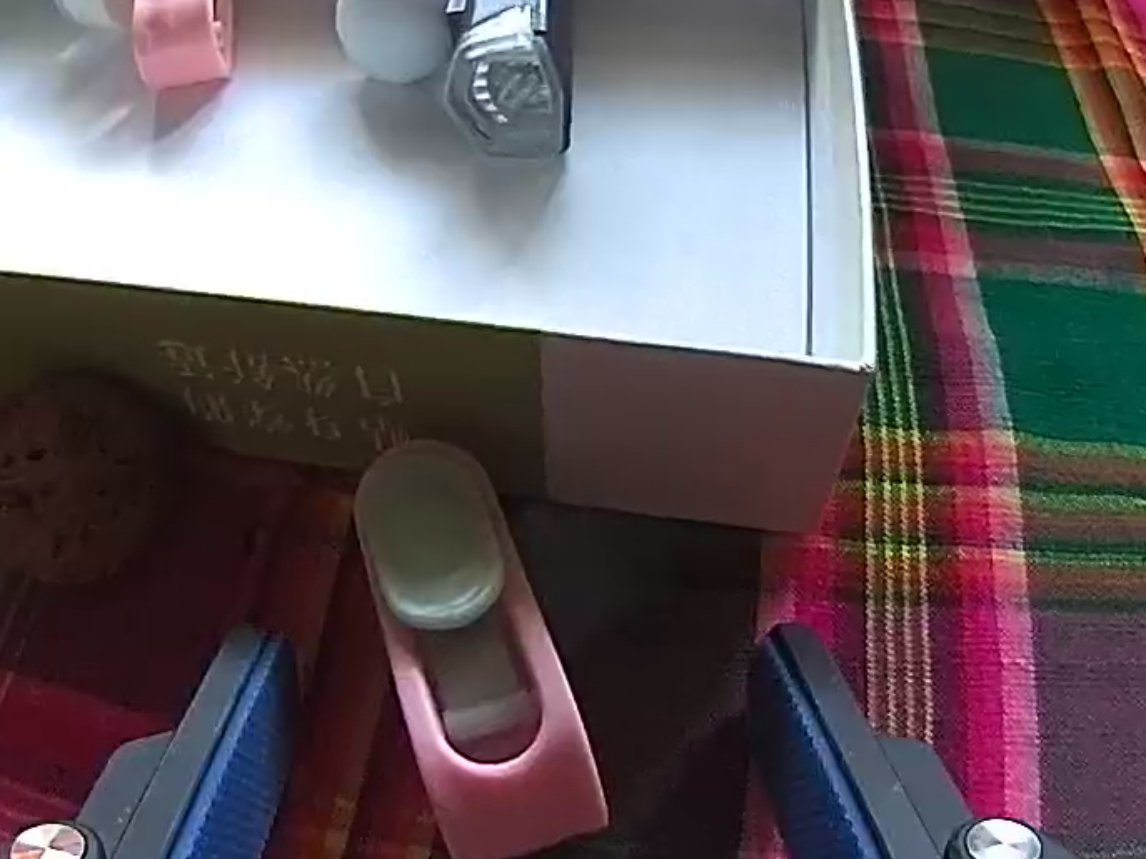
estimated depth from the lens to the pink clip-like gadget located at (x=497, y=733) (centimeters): 10.5
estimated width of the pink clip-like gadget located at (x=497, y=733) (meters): 0.017
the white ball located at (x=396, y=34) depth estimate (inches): 7.7
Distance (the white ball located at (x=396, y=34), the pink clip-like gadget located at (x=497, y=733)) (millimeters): 142
